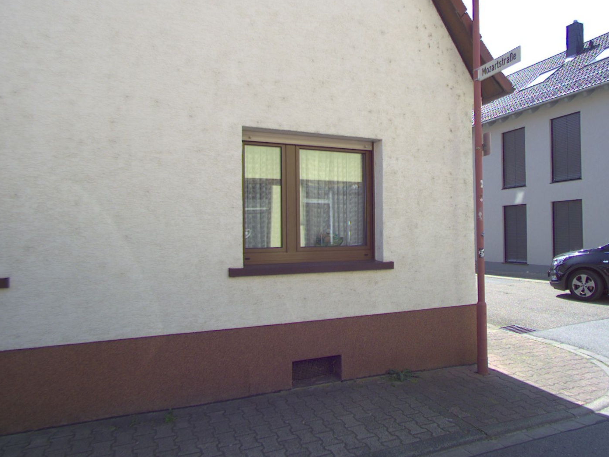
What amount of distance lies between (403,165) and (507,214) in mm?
14076

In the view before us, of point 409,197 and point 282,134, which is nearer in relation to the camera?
point 282,134

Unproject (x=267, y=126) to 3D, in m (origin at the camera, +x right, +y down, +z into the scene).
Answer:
(-0.36, -0.96, 4.25)

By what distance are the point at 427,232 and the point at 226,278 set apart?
2360 millimetres

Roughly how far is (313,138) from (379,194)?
96cm

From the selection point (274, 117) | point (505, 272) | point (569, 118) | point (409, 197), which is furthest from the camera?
point (505, 272)

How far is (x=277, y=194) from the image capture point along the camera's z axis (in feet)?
15.5

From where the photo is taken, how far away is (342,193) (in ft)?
16.6

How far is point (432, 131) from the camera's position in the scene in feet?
16.5

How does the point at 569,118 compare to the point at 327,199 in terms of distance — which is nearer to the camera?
the point at 327,199

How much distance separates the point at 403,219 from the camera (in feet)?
15.8

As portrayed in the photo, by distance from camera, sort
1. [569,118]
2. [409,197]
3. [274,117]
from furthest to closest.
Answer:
[569,118] > [409,197] > [274,117]

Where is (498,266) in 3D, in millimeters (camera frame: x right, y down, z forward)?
(7946, 1489, 17380)

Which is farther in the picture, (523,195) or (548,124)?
(523,195)

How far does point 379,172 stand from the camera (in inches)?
190

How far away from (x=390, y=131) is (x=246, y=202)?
177 cm

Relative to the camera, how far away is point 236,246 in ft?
13.5

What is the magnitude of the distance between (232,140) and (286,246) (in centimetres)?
117

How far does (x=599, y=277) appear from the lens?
891cm

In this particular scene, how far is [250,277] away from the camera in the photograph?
4143 mm

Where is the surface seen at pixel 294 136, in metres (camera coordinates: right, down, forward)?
(-0.10, -0.93, 4.56)

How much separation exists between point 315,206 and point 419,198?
120cm

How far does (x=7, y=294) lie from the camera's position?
3474mm
